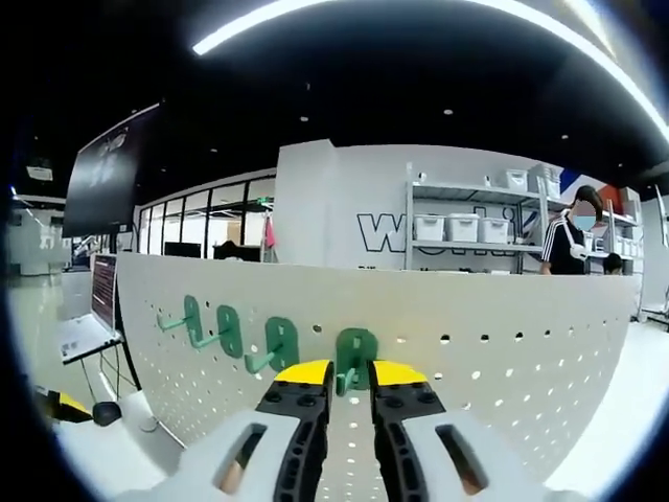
Query: Measure the point at (283,298) to the white perforated metal mounting plate at (502,345), straight line.
Result: 0.5ft.
Query: Where along the depth axis is the white perforated metal mounting plate at (502,345), counting from the camera?
Result: 0.3ft.
Query: For this image, determine the depth of the point at (227,410).
Result: 0.5ft.
Query: Please tell me whether the point at (221,229) or the point at (315,201) is farther from the camera.
Result: The point at (221,229).
Query: What is the depth value of the point at (310,161)?
Result: 8.6ft.
Query: What's the camera depth reading for the point at (348,417)?
Result: 0.4ft.
Query: How far back from the lens is the point at (283,298)?
Result: 0.5ft.
